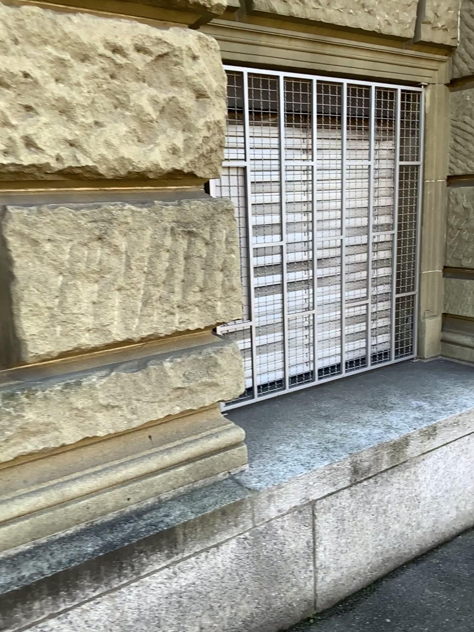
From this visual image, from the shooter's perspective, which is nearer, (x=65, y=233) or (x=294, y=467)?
(x=65, y=233)

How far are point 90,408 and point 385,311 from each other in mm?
2033

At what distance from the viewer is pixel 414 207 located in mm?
3078

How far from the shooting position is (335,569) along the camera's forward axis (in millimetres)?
2185

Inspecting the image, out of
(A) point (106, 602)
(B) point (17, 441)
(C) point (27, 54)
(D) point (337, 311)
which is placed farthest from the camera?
(D) point (337, 311)

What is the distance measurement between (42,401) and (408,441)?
1540 mm

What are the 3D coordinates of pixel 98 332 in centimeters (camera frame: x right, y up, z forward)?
(-41, -5, 161)

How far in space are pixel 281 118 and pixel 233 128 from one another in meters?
0.28

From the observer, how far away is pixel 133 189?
5.52 feet

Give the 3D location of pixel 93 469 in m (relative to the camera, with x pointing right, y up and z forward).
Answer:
(-0.45, -0.48, 1.70)

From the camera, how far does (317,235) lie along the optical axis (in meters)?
2.83

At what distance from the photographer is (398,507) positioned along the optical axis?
2359 millimetres

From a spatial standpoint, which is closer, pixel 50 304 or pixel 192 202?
pixel 50 304

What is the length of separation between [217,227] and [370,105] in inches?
57.4

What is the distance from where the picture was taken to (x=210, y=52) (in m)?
1.71

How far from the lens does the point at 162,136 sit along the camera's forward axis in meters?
1.63

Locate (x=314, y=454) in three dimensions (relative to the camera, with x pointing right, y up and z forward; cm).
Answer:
(30, -54, 211)

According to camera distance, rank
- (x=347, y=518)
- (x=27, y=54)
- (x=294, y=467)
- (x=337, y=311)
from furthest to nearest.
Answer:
(x=337, y=311) > (x=347, y=518) > (x=294, y=467) > (x=27, y=54)

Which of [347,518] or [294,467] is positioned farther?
[347,518]

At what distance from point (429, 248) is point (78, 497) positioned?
7.62ft

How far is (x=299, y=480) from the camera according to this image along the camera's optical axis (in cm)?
198

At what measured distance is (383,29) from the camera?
257cm

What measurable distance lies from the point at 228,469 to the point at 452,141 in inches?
86.4
